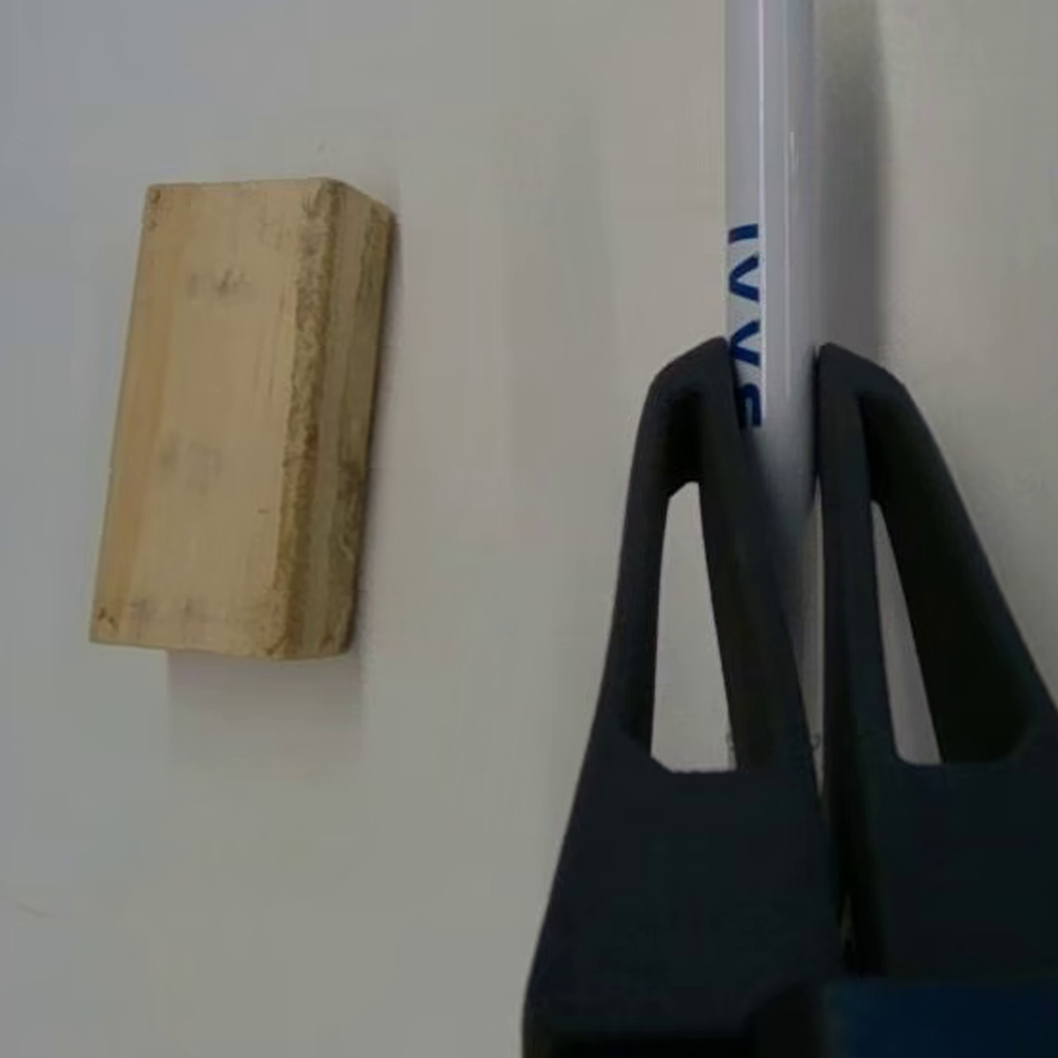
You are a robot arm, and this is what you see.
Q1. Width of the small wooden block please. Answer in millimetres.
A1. 31

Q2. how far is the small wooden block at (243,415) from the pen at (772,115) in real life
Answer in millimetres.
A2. 74

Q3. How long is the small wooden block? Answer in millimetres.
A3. 58

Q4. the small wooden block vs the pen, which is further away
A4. small wooden block

